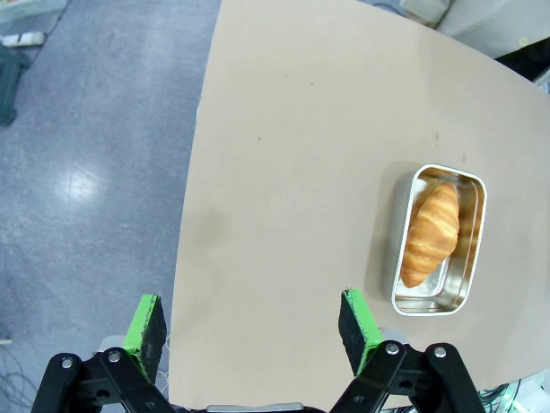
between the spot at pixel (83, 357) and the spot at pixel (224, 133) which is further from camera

The spot at pixel (83, 357)

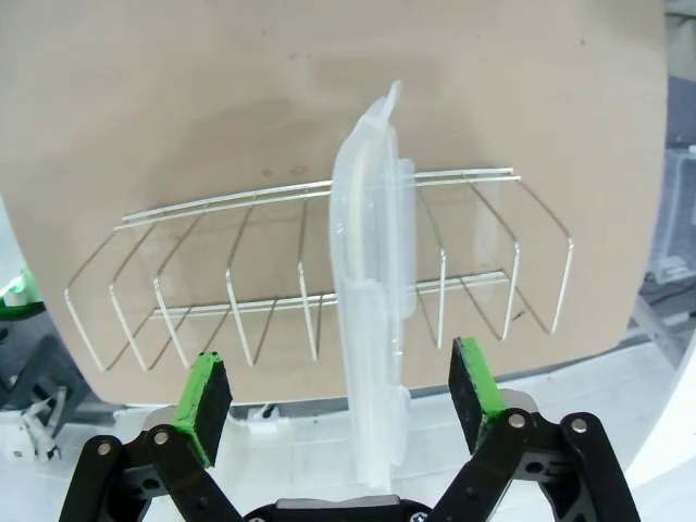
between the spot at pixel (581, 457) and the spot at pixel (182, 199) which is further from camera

The spot at pixel (182, 199)

